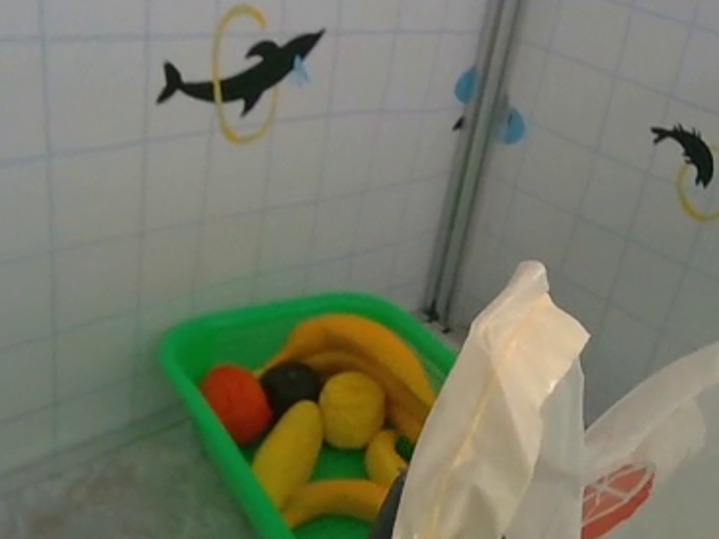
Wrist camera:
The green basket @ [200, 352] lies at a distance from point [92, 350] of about ninety-seven millimetres.
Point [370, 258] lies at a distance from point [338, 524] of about three hundred fifty-eight millimetres.
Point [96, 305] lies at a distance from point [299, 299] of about two hundred ten millimetres.
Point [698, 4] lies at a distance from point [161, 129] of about five hundred thirty-eight millimetres.
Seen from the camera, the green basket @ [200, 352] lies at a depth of seven hundred fifty-eight millimetres.
